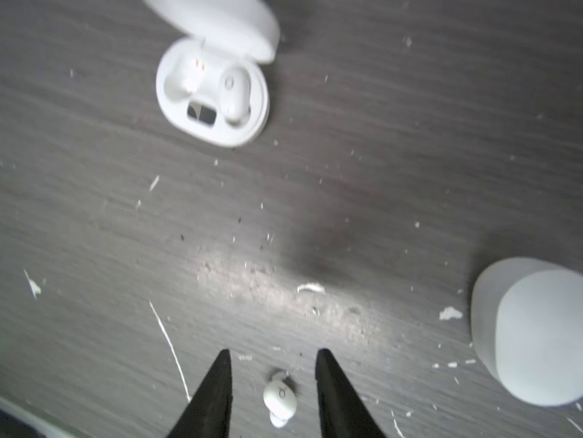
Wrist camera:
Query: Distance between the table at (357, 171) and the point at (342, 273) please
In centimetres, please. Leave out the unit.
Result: 5.4
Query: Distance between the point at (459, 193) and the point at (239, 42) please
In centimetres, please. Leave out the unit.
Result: 12.7
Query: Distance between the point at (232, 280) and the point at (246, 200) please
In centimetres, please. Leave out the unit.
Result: 4.8
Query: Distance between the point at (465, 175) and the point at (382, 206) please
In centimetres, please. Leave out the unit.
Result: 4.2
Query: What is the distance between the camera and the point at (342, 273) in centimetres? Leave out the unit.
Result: 14.2
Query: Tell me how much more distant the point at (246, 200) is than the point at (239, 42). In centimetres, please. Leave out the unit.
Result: 3.1
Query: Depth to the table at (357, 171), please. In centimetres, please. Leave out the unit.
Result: 13.3
